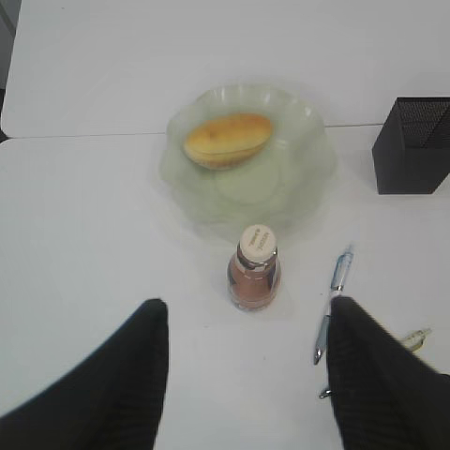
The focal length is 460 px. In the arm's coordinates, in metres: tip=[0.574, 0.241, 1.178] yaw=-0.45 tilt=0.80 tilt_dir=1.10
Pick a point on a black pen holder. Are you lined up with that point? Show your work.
Black pen holder: at (415, 152)
Where the gripper would land, going straight down: (232, 403)
Offset right in the image ≈ 0.195 m
Offset up in the image ≈ 0.255 m
Image right, in the arm's axes = (cos(yaw), sin(yaw)) = (cos(-0.45), sin(-0.45)) = (0.900, -0.435)
Image up, in the arm's axes = (-sin(yaw), cos(yaw)) = (0.435, 0.900)
Move = offset right × image right + offset up × image up = 0.195 × (0.900, -0.435) + 0.255 × (0.435, 0.900) = (0.286, 0.145) m
Target = tip + move = (0.574, 0.241) + (0.286, 0.145) = (0.860, 0.386) m
Length of the move = √(0.286² + 0.145²) = 0.321 m
Lined up (within 0.02 m)? 0.321 ≥ 0.02, so no
